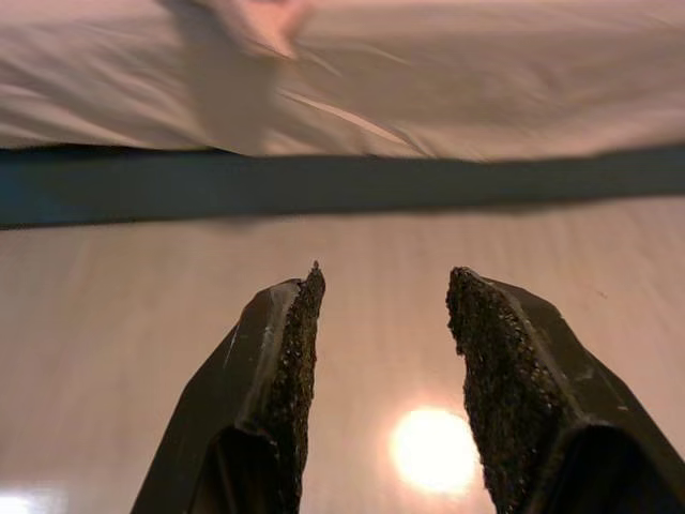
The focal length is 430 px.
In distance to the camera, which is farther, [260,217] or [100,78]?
[260,217]

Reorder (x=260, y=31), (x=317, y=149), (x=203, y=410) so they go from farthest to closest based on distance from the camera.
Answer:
(x=317, y=149), (x=260, y=31), (x=203, y=410)

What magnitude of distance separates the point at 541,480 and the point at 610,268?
922 mm

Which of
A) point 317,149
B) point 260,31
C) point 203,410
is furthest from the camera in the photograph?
point 317,149

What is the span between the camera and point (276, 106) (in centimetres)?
64.1

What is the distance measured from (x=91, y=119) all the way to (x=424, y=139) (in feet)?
1.69

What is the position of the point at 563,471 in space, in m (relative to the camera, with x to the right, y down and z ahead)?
(0.031, 0.030, 0.060)

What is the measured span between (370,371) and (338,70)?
47.5 centimetres

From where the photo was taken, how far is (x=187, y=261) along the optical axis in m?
0.86

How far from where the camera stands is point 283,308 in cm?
8.1

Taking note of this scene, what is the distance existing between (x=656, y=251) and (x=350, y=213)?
0.61 meters

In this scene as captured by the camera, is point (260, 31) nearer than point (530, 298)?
No

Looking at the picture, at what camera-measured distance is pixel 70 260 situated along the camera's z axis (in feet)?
2.86

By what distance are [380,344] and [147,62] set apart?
1.831ft

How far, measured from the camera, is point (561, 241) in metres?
0.87

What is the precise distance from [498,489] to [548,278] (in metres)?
0.84

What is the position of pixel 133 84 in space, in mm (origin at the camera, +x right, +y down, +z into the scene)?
(-292, -235, 602)

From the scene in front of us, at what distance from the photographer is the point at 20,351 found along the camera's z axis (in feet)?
2.62

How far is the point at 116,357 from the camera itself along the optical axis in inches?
31.19

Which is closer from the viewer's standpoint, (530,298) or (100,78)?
(530,298)

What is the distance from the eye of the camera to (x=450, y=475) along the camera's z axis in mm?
643

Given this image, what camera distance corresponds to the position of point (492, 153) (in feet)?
2.48

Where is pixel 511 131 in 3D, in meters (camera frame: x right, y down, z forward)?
(0.276, -0.201, 0.713)
